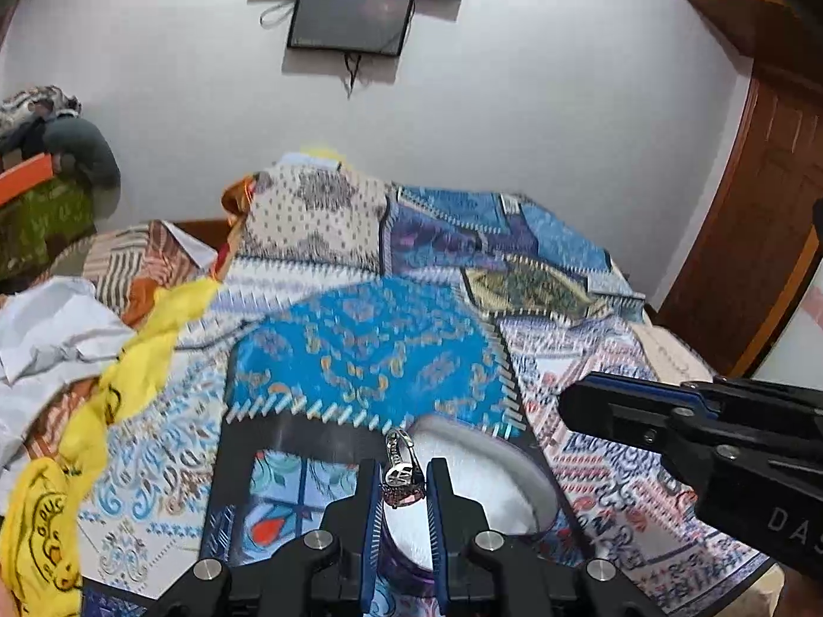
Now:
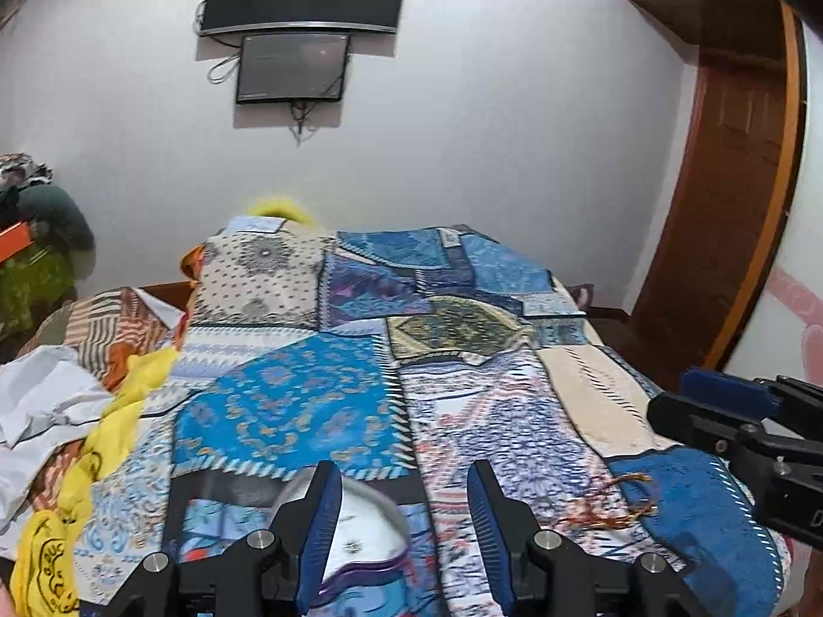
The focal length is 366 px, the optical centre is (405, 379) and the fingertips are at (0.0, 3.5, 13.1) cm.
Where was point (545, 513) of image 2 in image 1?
[670, 485]
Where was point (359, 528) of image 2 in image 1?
[493, 494]
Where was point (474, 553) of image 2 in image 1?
[623, 524]
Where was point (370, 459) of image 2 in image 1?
[478, 414]
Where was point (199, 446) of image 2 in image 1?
[268, 381]
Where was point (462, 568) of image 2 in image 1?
[613, 540]
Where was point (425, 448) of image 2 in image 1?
[533, 407]
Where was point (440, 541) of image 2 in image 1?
[577, 511]
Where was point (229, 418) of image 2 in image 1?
[309, 351]
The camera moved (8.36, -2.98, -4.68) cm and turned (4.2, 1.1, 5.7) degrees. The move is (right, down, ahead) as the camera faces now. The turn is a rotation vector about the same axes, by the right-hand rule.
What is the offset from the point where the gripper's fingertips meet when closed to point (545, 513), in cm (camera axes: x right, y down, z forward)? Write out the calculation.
Same point in image 1: (670, 485)
Lens distortion: too large to triangulate
Depth by eye ~ 24.0 cm
Right of the camera ~ 10.2 cm
Down from the camera ~ 9.8 cm
From the fingertips = (right, down, depth) - fingertips = (10.2, 9.8, 24.0) - (0.0, 3.5, 13.1) = (10.2, 6.3, 10.9) cm
Between the fingers? no
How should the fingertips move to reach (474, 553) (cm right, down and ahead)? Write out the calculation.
Same point in image 1: (623, 524)
Lens distortion: too large to triangulate
Depth by eye ~ 21.1 cm
Right of the camera ~ 4.4 cm
Down from the camera ~ 11.1 cm
From the fingertips = (right, down, depth) - fingertips = (4.4, 11.1, 21.1) - (0.0, 3.5, 13.1) = (4.4, 7.6, 8.0) cm
Between the fingers? no
